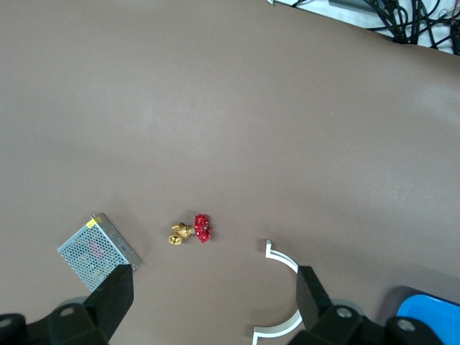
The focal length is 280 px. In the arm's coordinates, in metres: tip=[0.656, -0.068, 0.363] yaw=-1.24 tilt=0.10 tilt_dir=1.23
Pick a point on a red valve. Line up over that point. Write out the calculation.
Red valve: at (203, 229)
Spot straight below the gripper: (243, 203)
Gap right in the picture ~ -0.069 m
Gap up in the picture ~ -0.042 m
Picture right, in the arm's axes = (cos(yaw), sin(yaw)) = (cos(-1.24), sin(-1.24)) = (0.325, -0.946)
Picture up, in the arm's axes = (-sin(yaw), cos(yaw)) = (0.946, 0.325)
Move = gap right * picture right + gap up * picture up = -0.069 * (0.325, -0.946) + (-0.042) * (0.946, 0.325) = (-0.062, 0.052) m
Goal = tip + move = (0.656, -0.068) + (-0.062, 0.052) = (0.594, -0.016) m
Length of the move = sqrt((-0.062)**2 + 0.052**2) = 0.081 m
Already lined up (within 0.02 m)? 0.081 >= 0.02, so no
